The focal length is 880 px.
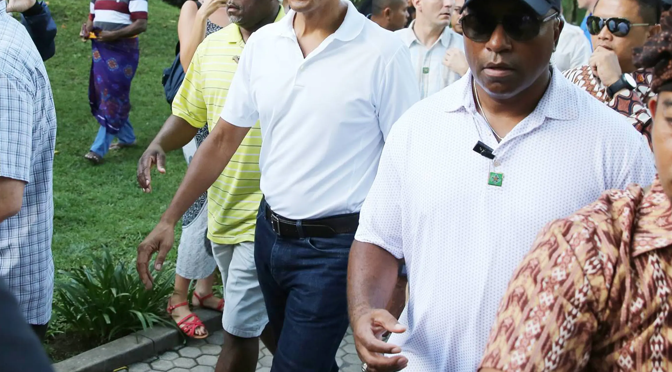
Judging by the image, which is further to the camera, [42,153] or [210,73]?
[210,73]

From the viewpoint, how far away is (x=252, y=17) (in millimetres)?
4797

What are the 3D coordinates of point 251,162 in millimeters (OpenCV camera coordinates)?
(-419, -120, 4365)

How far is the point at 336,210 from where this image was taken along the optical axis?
368 cm

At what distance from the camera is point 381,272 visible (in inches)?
109

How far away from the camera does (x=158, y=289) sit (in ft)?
19.3

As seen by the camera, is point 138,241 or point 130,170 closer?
point 138,241

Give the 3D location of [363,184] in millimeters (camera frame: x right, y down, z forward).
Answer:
(114, -6, 3694)

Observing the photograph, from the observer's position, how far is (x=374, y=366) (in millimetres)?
2383

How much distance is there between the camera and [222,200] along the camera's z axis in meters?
4.44

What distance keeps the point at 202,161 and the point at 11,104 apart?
3.25 ft

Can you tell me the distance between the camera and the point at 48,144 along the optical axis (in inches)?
138

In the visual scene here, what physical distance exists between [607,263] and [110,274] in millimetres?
4457

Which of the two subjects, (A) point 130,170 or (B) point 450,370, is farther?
(A) point 130,170

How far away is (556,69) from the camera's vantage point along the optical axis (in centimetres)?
270

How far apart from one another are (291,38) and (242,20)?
1024 mm

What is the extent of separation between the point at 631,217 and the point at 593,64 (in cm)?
260

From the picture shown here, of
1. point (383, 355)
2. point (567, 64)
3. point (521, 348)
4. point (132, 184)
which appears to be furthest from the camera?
point (132, 184)

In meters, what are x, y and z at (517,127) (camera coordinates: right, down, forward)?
(0.53, -0.17, 2.53)

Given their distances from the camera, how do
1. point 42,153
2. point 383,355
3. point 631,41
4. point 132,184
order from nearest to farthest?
point 383,355 < point 42,153 < point 631,41 < point 132,184

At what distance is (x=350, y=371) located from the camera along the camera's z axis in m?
5.51

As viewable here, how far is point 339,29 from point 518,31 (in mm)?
1267

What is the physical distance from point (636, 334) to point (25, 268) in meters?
2.51
